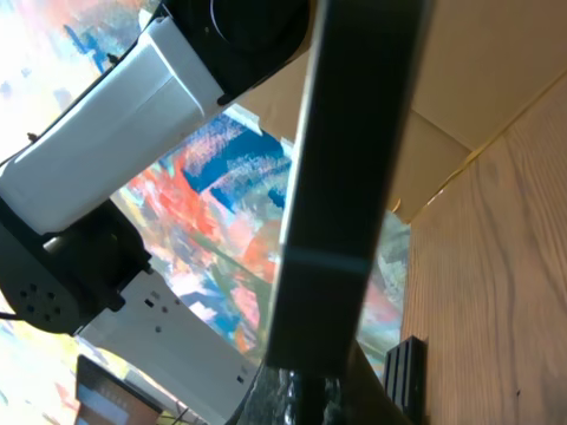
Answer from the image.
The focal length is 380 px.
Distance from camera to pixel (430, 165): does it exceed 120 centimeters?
Nope

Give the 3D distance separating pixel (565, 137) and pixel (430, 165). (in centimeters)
They're about 27.9 centimeters apart.

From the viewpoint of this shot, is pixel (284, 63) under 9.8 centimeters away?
Nope

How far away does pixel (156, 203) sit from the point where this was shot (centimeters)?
111.1 centimeters.

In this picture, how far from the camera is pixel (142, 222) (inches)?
The depth is 46.4 inches.

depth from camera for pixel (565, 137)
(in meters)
I'd estimate 0.485 meters.

